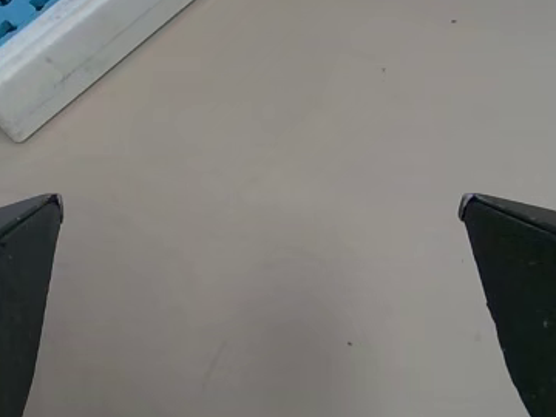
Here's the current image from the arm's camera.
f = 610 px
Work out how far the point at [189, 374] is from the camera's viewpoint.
177 millimeters
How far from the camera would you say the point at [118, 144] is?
218 millimeters
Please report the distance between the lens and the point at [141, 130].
220 millimeters
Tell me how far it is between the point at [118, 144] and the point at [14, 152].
41 millimeters
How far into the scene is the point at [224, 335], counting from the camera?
181 millimeters
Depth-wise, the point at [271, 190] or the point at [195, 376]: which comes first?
the point at [195, 376]
